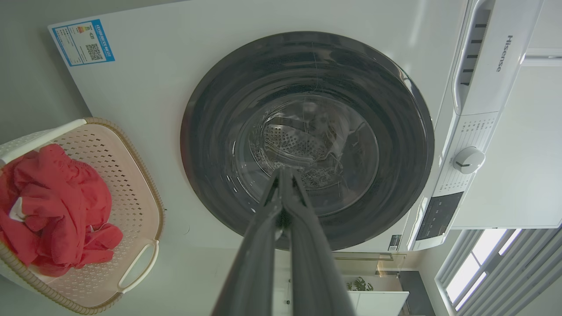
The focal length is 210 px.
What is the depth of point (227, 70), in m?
0.344
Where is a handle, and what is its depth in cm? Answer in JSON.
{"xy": [124, 290], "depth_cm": 38.1}
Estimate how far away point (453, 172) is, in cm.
44.9
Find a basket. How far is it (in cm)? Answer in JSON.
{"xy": [88, 289], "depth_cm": 36.6}
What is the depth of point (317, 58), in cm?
32.8
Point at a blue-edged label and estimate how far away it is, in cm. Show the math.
Location: (81, 36)
Edge pixels: (78, 23), (87, 63)
Size in pixels = √((87 − 78)² + (63 − 23)²) = 41 px
Real size ≈ 6.8 cm
Depth = focal length × real size / size in pixels = 210 × 6.8 / 41 = 34.8 cm
